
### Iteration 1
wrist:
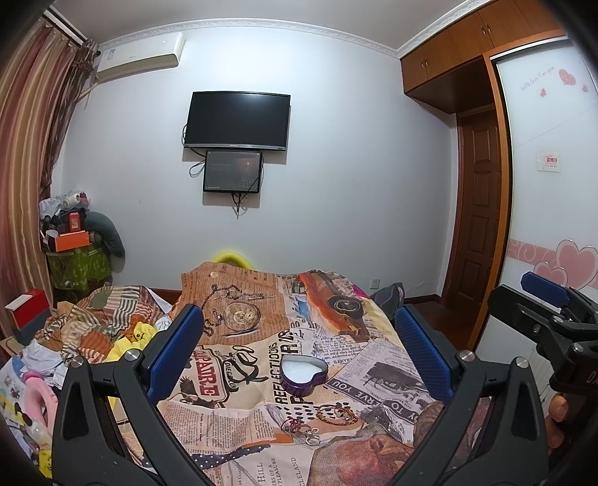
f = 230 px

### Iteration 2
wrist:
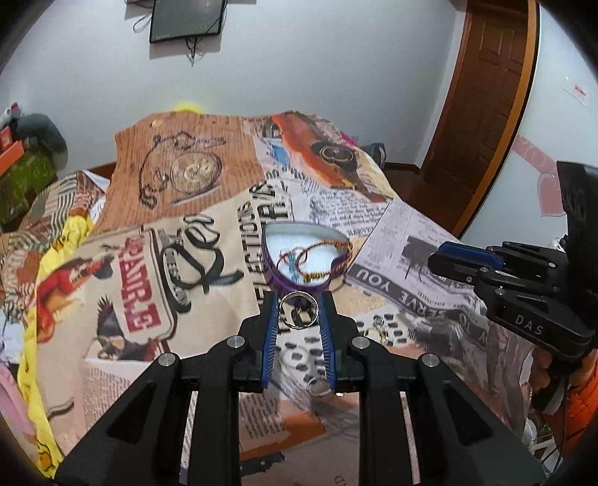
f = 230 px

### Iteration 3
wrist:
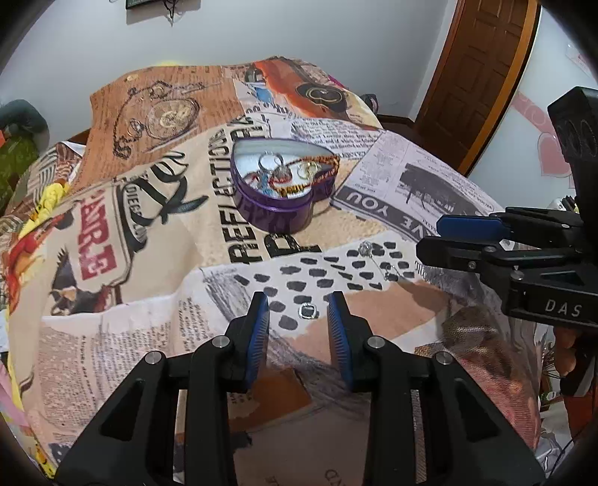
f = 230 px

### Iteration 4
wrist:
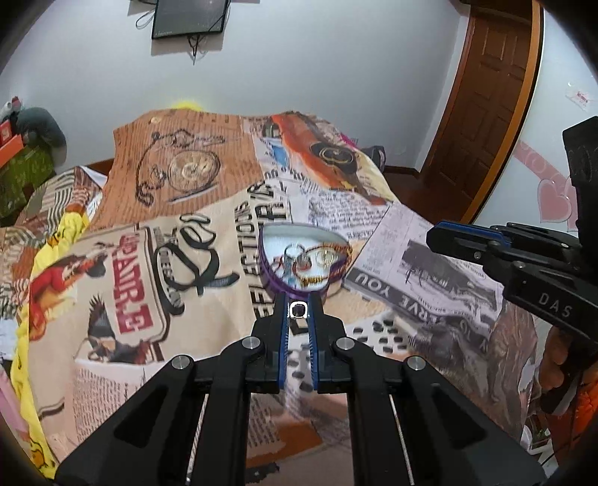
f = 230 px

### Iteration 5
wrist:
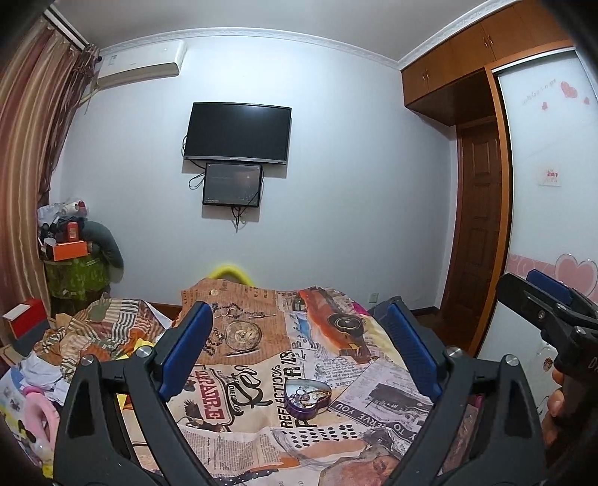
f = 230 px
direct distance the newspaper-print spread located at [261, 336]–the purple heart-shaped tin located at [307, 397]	368 millimetres
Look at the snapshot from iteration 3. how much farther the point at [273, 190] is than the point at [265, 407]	82 millimetres
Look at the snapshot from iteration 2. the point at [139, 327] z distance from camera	176 millimetres
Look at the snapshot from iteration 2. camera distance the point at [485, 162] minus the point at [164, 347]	1107 millimetres
